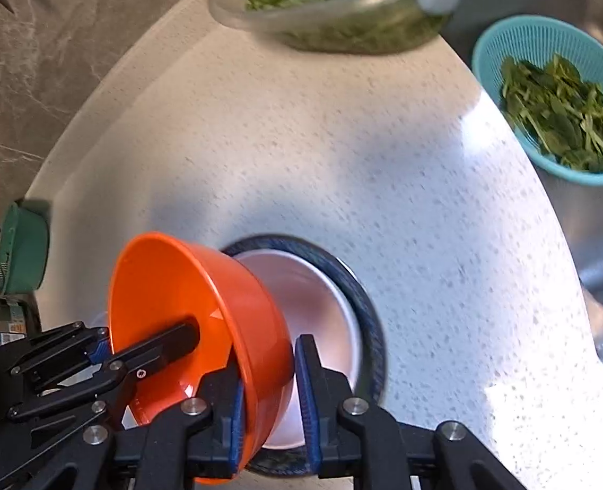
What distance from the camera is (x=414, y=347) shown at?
0.193m

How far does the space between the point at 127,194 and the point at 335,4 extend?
0.331 metres

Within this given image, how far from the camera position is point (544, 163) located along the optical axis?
0.917 ft

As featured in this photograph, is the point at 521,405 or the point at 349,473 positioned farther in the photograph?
the point at 521,405

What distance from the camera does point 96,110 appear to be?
0.396m

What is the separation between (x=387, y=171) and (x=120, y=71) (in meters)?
0.385

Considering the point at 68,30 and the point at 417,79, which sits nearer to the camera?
the point at 417,79

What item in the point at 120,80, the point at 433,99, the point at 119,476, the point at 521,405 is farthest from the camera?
the point at 120,80

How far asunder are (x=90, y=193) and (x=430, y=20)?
491mm

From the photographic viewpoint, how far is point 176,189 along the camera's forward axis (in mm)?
321

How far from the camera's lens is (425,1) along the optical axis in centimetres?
16.2

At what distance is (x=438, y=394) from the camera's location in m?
0.180

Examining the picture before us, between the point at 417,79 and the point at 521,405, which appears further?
the point at 417,79

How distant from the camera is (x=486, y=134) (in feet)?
0.624

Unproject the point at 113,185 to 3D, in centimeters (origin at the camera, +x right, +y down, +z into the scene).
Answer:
(-25.6, -8.5, 39.1)

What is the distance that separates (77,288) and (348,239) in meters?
0.411

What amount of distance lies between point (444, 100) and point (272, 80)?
162 mm

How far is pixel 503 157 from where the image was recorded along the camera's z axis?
18.3 centimetres

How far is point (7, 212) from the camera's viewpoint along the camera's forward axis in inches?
19.03

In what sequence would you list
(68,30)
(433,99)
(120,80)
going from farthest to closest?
1. (120,80)
2. (68,30)
3. (433,99)

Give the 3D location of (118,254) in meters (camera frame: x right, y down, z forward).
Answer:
(-0.225, 0.010, 0.358)

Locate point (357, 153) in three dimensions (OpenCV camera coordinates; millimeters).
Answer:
(42, -67, 234)

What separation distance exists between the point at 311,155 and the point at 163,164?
0.187 meters
